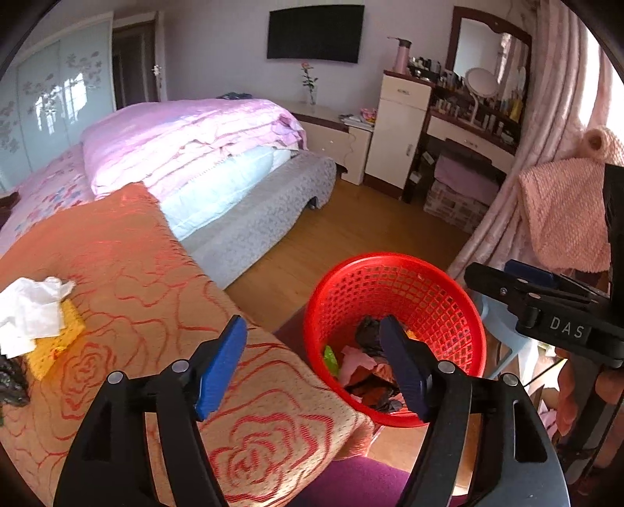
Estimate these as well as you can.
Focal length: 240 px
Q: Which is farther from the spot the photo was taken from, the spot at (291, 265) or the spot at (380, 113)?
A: The spot at (380, 113)
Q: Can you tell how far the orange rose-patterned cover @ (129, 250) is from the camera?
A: 19.7 centimeters
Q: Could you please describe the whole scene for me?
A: The photo shows a bedroom with a bed covered in pink and pale blue bedding, a wall-mounted TV and a dressing table with a mirror. In the foreground, black gripper jaws with blue pads are near a red plastic basket holding some small items, beside a surface draped in an orange rose-patterned cover. A white crumpled item, a yellow item and something black lie on that cover.
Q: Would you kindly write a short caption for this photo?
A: A gripper at work in a tidy bedroom with pastel bedding and a mirrored dressing table.
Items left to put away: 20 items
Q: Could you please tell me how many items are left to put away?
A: There are 20 items left to put away.
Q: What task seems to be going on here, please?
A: It looks like small items are being gathered from the covered surface into a basket, though a single photo can't confirm it.
